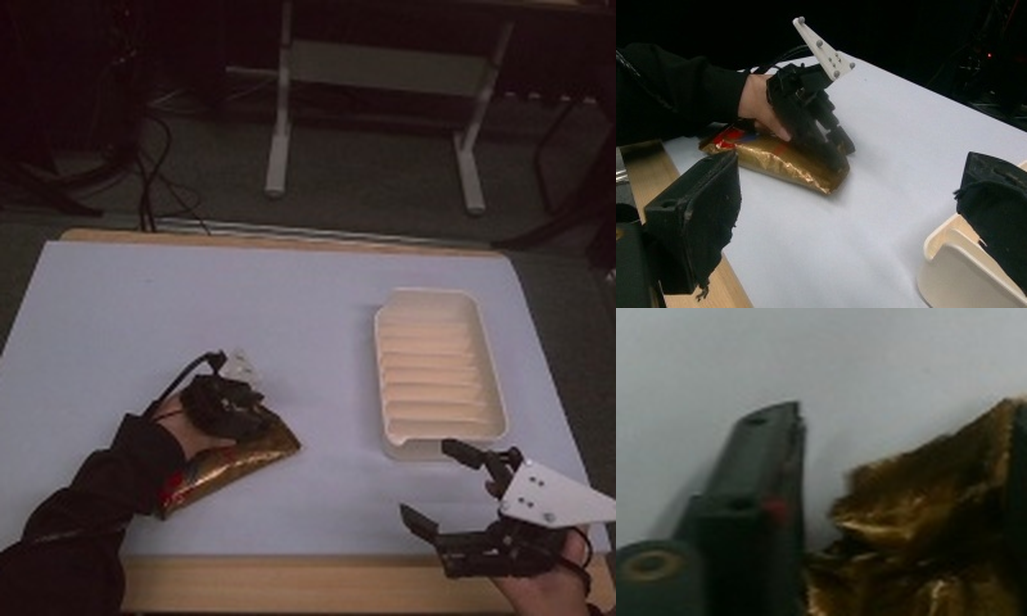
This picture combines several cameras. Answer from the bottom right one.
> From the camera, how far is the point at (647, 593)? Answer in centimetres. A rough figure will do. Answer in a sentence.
The point at (647, 593) appears at a camera distance of 6 cm.
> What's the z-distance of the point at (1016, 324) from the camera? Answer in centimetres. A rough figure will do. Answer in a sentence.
From the viewpoint of this photo, the point at (1016, 324) is 13 cm away.
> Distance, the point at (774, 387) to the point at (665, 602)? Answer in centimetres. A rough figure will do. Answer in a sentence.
The distance from the point at (774, 387) to the point at (665, 602) is 6 cm.
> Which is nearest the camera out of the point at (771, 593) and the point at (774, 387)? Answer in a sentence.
Of the point at (771, 593) and the point at (774, 387), the shallower in depth is the point at (771, 593).
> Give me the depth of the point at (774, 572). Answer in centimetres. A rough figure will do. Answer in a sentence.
The photo places the point at (774, 572) at a depth of 7 cm.
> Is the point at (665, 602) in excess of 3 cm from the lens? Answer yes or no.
Yes.
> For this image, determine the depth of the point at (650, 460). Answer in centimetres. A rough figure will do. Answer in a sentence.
Looking through the camera, the point at (650, 460) is about 11 cm away.
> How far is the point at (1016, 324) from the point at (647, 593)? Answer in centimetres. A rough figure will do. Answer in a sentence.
The real-world distance between the point at (1016, 324) and the point at (647, 593) is approximately 9 cm.
